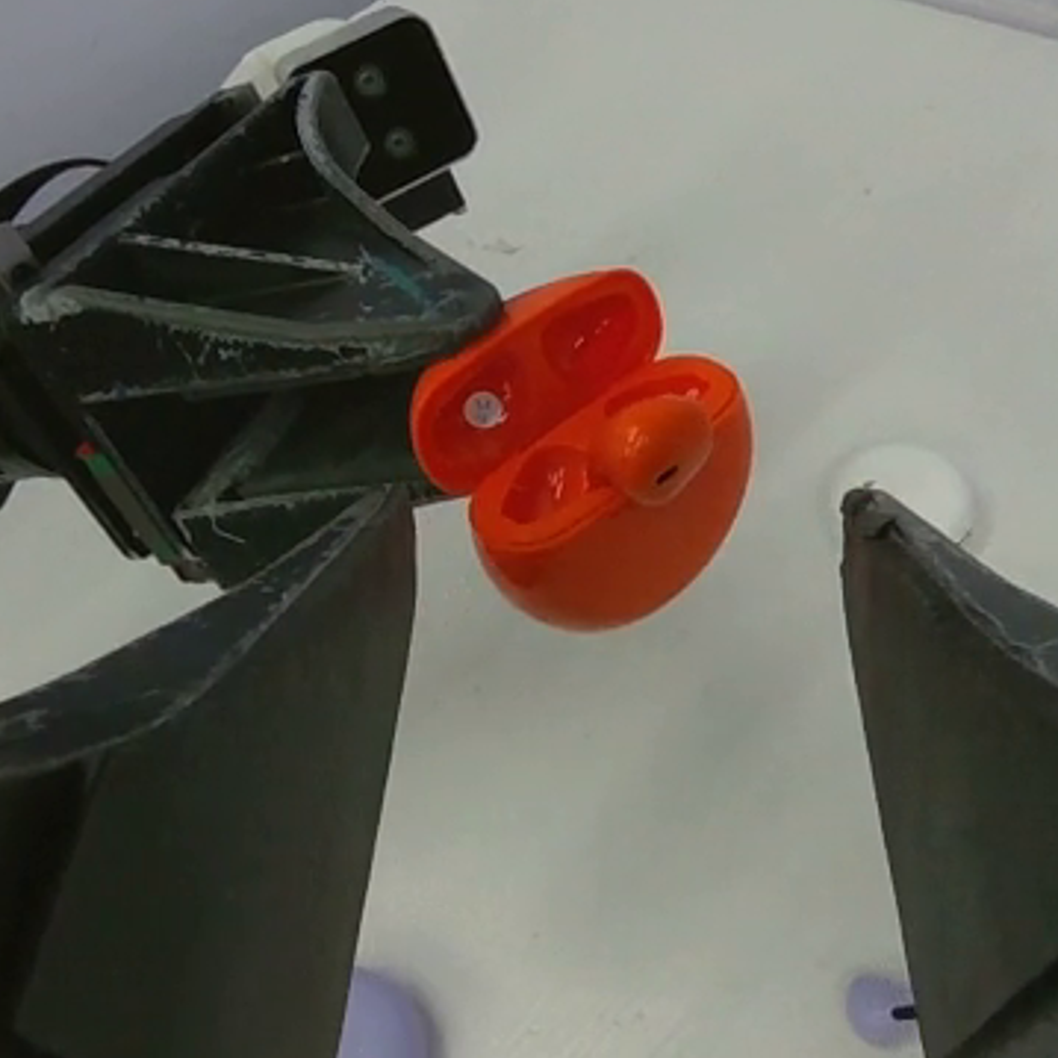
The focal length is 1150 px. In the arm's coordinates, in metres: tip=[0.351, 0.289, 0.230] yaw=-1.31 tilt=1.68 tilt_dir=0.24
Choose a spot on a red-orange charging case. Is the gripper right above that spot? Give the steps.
Red-orange charging case: pixel (599, 452)
Where the gripper would land: (778, 1021)
Gap right in the image ≈ -0.006 m
Gap up in the image ≈ 0.017 m
Image right, in the arm's axes = (cos(yaw), sin(yaw)) = (cos(-1.31), sin(-1.31)) = (0.258, -0.966)
Image up, in the arm's axes = (-sin(yaw), cos(yaw)) = (0.966, 0.258)
Move = gap right × image right + gap up × image up = -0.006 × (0.258, -0.966) + 0.017 × (0.966, 0.258) = (0.015, 0.010) m
Goal = tip + move = (0.351, 0.289) + (0.015, 0.010) = (0.366, 0.299) m
Distance to move = √(0.015² + 0.010²) = 0.018 m
Lined up (within 0.02 m)? 0.018 < 0.02, so yes
